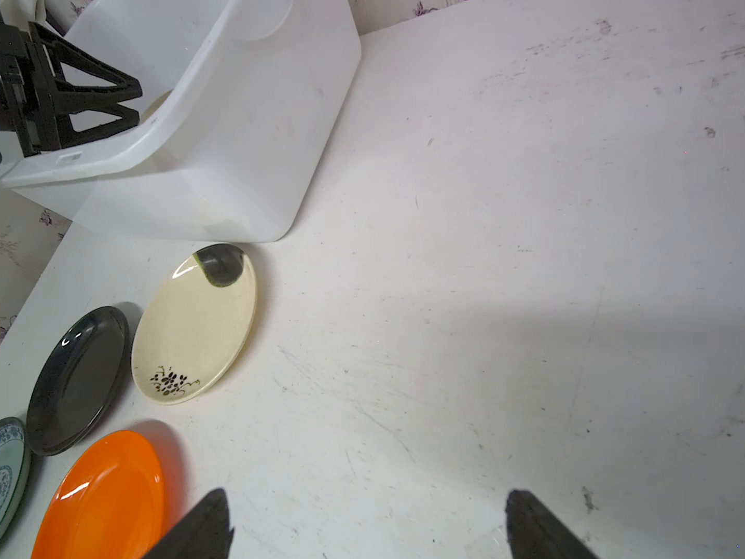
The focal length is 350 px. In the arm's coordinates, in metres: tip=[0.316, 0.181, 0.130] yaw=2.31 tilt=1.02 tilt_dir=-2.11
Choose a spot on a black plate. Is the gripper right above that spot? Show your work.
Black plate: pixel (86, 366)
Going straight down, the gripper lands at: (455, 506)
Error right in the image ≈ -0.394 m
Error up in the image ≈ 0.133 m
Image right, in the arm's axes = (cos(yaw), sin(yaw)) = (cos(2.31), sin(2.31)) = (-0.674, 0.739)
Image up, in the arm's axes = (-sin(yaw), cos(yaw)) = (-0.739, -0.674)
Move = error right × image right + error up × image up = -0.394 × (-0.674, 0.739) + 0.133 × (-0.739, -0.674) = (0.167, -0.381) m
Target = tip + move = (0.316, 0.181) + (0.167, -0.381) = (0.483, -0.200) m
Length of the move = √(0.167² + (-0.381)²) = 0.416 m
Lined up (within 0.02 m)? 0.416 ≥ 0.02, so no
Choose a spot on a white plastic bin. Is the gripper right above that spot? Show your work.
White plastic bin: pixel (207, 174)
Going straight down, the gripper lands at: (455, 506)
Error right in the image ≈ -0.133 m
Error up in the image ≈ 0.203 m
Image right, in the arm's axes = (cos(yaw), sin(yaw)) = (cos(2.31), sin(2.31)) = (-0.674, 0.739)
Image up, in the arm's axes = (-sin(yaw), cos(yaw)) = (-0.739, -0.674)
Move = error right × image right + error up × image up = -0.133 × (-0.674, 0.739) + 0.203 × (-0.739, -0.674) = (-0.060, -0.235) m
Target = tip + move = (0.316, 0.181) + (-0.060, -0.235) = (0.256, -0.054) m
Length of the move = √((-0.060)² + (-0.235)²) = 0.243 m
Lined up (within 0.02 m)? 0.243 ≥ 0.02, so no
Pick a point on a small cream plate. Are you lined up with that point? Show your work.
Small cream plate: pixel (193, 329)
Going straight down, the gripper lands at: (455, 506)
Error right in the image ≈ -0.235 m
Error up in the image ≈ 0.146 m
Image right, in the arm's axes = (cos(yaw), sin(yaw)) = (cos(2.31), sin(2.31)) = (-0.674, 0.739)
Image up, in the arm's axes = (-sin(yaw), cos(yaw)) = (-0.739, -0.674)
Move = error right × image right + error up × image up = -0.235 × (-0.674, 0.739) + 0.146 × (-0.739, -0.674) = (0.050, -0.272) m
Target = tip + move = (0.316, 0.181) + (0.050, -0.272) = (0.366, -0.091) m
Length of the move = √(0.050² + (-0.272)²) = 0.277 m
Lined up (within 0.02 m)? 0.277 ≥ 0.02, so no
